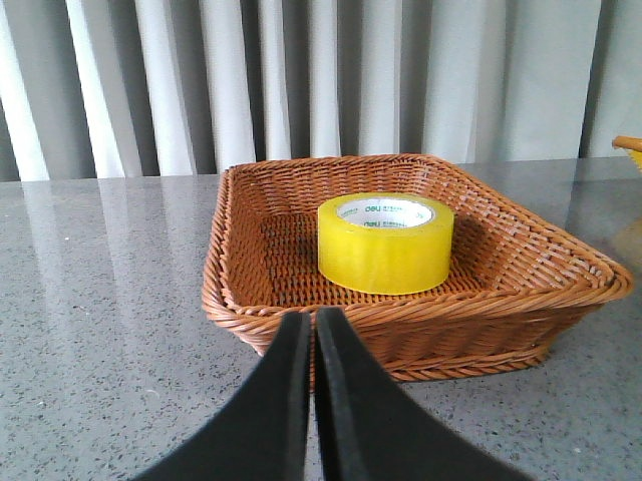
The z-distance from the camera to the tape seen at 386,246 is 35.9cm.
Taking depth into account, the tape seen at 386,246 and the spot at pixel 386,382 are 28.1cm apart.
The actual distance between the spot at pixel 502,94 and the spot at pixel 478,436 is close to 63.0cm.
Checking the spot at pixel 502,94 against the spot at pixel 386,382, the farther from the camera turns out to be the spot at pixel 502,94.
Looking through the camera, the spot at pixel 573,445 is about 24.9cm away.
